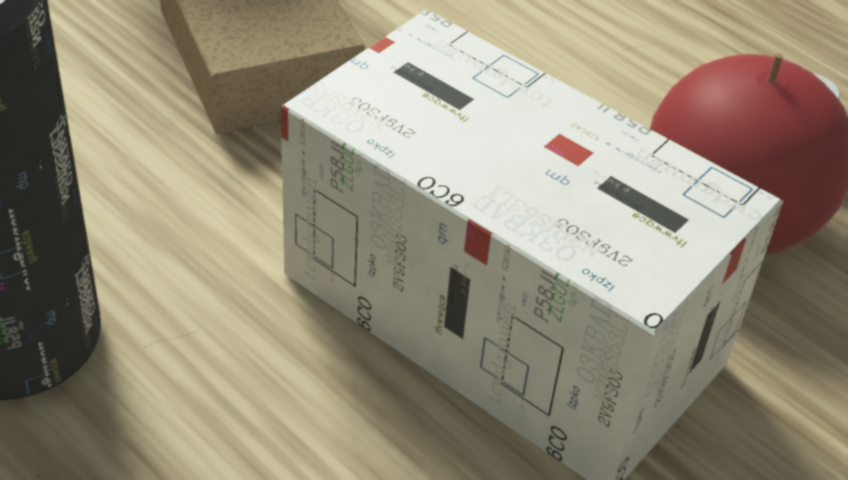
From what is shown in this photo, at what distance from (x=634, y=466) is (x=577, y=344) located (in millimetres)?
55

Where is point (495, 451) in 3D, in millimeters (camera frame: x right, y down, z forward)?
(21, 62, 395)

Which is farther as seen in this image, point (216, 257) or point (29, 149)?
point (216, 257)

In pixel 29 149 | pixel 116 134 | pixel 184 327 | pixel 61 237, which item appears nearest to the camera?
pixel 29 149

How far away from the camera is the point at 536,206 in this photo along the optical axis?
1.197 ft

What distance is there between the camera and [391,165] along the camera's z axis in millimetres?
373

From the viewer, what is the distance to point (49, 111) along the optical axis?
1.114 ft

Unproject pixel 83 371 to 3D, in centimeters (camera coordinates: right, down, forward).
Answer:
(-10.3, 4.0, 40.7)

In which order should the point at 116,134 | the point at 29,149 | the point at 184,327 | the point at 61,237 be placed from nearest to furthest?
1. the point at 29,149
2. the point at 61,237
3. the point at 184,327
4. the point at 116,134

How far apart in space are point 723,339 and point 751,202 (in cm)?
5.0

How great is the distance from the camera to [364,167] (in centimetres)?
37.8

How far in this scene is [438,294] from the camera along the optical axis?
1.272ft

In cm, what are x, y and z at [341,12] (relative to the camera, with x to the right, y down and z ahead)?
(-3.0, -8.4, 49.6)

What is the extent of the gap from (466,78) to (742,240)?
0.10 metres

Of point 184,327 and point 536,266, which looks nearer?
point 536,266

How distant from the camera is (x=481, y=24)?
54.3 centimetres

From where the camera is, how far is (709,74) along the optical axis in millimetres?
433

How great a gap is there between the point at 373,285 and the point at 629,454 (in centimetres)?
9.1

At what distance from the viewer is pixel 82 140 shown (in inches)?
18.89

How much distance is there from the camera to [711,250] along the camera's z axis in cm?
35.7

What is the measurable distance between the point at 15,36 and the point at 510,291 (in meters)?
0.14

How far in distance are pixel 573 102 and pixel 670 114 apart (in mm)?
52
